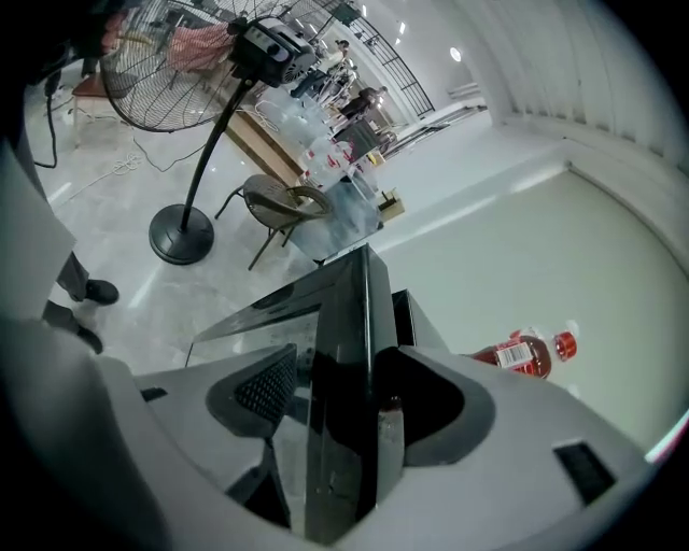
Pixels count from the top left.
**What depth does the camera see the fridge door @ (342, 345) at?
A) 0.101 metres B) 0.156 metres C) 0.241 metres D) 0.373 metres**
A

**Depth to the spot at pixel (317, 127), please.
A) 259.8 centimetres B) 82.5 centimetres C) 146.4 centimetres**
A

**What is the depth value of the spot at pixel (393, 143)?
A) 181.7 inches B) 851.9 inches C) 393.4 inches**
A

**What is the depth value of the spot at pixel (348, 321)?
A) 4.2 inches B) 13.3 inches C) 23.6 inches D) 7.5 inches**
A

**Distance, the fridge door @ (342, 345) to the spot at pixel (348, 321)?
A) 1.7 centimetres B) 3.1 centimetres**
A

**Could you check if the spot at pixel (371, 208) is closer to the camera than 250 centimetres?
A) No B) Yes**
B

